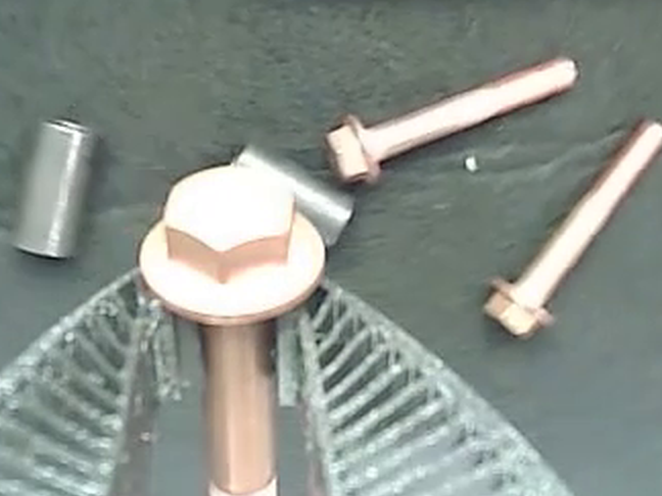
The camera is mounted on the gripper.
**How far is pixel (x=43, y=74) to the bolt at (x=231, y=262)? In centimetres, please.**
14.5

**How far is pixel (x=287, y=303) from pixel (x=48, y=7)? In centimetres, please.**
15.1

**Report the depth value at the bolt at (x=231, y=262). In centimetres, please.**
11.4

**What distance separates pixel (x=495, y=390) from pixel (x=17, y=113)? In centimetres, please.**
15.3

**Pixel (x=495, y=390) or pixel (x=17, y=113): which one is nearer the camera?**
pixel (x=17, y=113)

